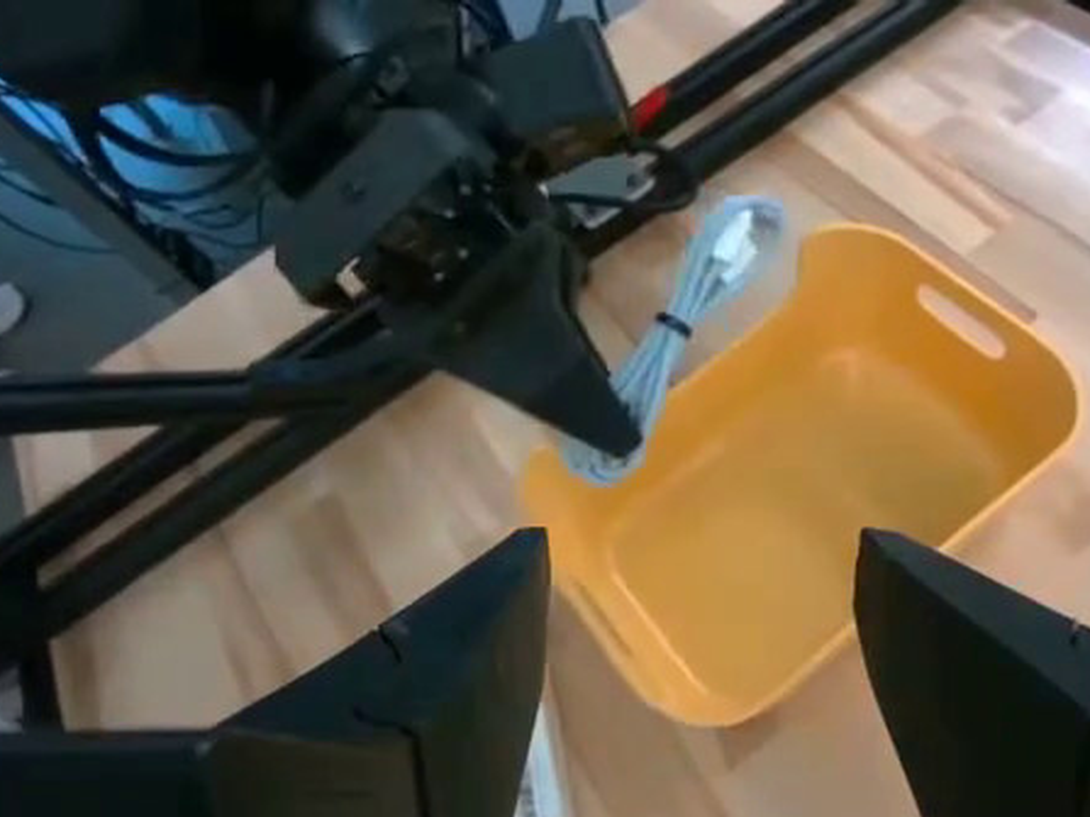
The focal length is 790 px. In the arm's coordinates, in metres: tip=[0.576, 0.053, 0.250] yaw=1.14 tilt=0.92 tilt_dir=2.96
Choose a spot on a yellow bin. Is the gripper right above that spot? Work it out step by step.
Yellow bin: pixel (881, 413)
Where the gripper would land: (867, 786)
Offset right in the image ≈ 0.030 m
Offset up in the image ≈ 0.169 m
Image right, in the arm's axes = (cos(yaw), sin(yaw)) = (cos(1.14), sin(1.14)) = (0.418, 0.909)
Image up, in the arm's axes = (-sin(yaw), cos(yaw)) = (-0.909, 0.418)
Move = offset right × image right + offset up × image up = 0.030 × (0.418, 0.909) + 0.169 × (-0.909, 0.418) = (-0.141, 0.098) m
Goal = tip + move = (0.576, 0.053) + (-0.141, 0.098) = (0.435, 0.151) m
Length of the move = √((-0.141)² + 0.098²) = 0.172 m
Lined up (within 0.02 m)? 0.172 ≥ 0.02, so no
